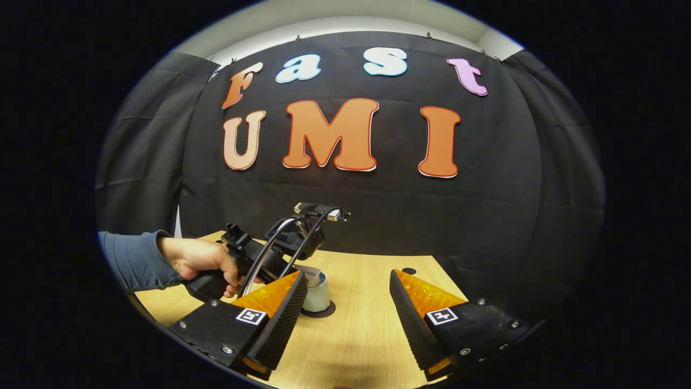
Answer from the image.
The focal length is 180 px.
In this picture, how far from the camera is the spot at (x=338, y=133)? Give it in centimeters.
57.3
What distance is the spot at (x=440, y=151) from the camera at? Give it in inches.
20.8
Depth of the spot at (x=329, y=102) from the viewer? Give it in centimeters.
55.9
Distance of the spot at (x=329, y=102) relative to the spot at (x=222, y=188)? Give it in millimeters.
708
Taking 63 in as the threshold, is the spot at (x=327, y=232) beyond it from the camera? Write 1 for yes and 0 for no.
0
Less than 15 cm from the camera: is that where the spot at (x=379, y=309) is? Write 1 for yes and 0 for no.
0
